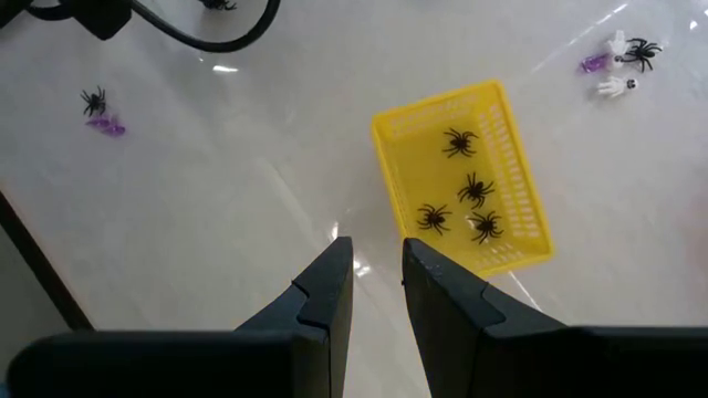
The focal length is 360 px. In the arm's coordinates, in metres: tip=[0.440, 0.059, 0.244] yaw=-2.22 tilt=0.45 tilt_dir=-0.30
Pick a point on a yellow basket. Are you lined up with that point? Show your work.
Yellow basket: pixel (503, 122)
Where the gripper would land: (402, 232)
Error right in the picture ≈ 0.085 m
Error up in the picture ≈ 0.093 m
Picture right, in the arm's axes = (cos(yaw), sin(yaw)) = (cos(-2.22), sin(-2.22)) = (-0.605, -0.797)
Picture up, in the arm's axes = (-sin(yaw), cos(yaw)) = (0.797, -0.605)
Move = error right × picture right + error up × picture up = 0.085 × (-0.605, -0.797) + 0.093 × (0.797, -0.605) = (0.023, -0.124) m
New position = tip + move = (0.440, 0.059) + (0.023, -0.124) = (0.463, -0.065) m
Length of the move = √(0.023² + (-0.124)²) = 0.126 m
Lined up (within 0.02 m)? 0.126 ≥ 0.02, so no
